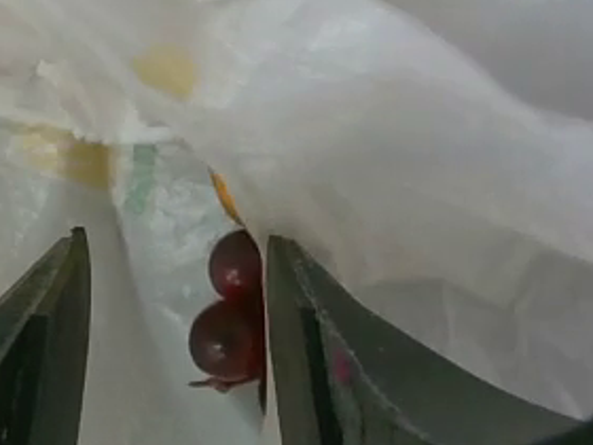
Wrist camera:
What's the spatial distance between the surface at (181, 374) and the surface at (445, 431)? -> ~7.9 inches.
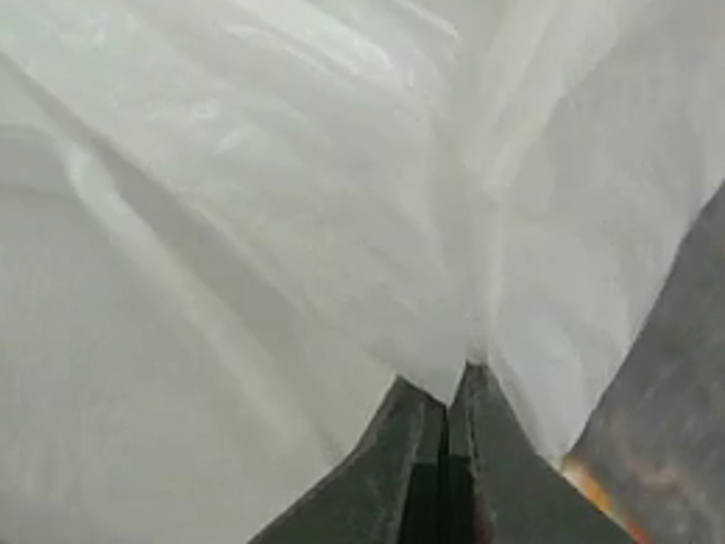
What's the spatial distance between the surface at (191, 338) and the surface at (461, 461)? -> ~9.8 inches.
